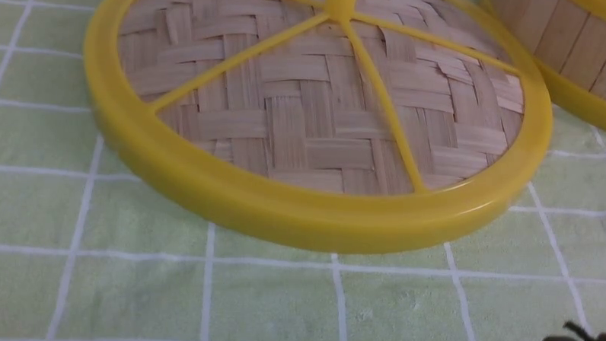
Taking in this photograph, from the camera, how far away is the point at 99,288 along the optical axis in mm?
254

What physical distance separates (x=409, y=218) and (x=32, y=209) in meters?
0.151

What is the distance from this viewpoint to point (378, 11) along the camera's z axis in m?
0.363

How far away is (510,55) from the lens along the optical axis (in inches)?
14.97

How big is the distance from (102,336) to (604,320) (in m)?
0.199

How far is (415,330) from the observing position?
0.262m

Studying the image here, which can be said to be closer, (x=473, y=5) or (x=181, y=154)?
(x=181, y=154)

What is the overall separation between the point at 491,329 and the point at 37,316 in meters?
0.170

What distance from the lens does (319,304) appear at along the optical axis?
26.3cm

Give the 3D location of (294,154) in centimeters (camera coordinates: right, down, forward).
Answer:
(-0.4, -0.7, 28.9)

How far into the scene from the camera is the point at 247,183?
0.908ft

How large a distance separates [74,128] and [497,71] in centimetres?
21.1

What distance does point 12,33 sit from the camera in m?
0.357

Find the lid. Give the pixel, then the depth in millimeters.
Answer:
[314, 97], 311 millimeters

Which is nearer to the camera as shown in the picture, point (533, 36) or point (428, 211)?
point (428, 211)

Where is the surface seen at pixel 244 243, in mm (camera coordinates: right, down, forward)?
(-24, 30, 280)

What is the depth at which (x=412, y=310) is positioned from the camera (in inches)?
10.56
